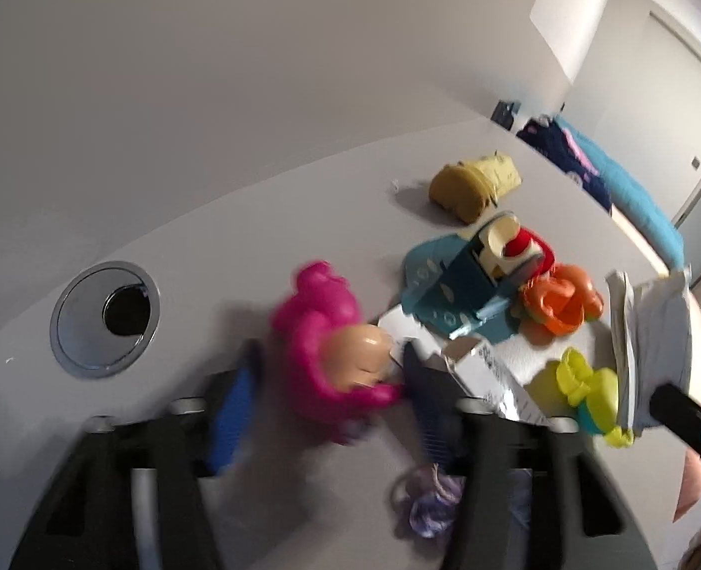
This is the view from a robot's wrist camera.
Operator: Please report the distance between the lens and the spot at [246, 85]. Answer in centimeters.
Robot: 13.3 centimeters
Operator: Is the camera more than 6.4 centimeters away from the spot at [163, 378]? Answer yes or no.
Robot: yes
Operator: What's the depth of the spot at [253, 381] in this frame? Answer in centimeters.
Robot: 10.6 centimeters
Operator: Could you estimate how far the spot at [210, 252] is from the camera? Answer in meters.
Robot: 0.153 meters
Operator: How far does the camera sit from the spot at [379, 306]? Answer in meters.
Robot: 0.159 meters
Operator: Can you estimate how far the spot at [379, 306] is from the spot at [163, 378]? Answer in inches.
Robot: 4.3 inches
